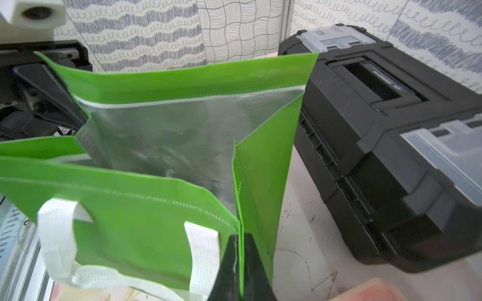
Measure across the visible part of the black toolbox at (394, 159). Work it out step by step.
Real span ≈ 36.8 cm
Edge pixels: (372, 35), (415, 272)
Span in pixels = √((415 − 372)² + (272 − 35)²) = 241 px
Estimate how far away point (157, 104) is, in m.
0.13
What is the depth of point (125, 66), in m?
0.59
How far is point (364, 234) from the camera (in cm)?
20.8
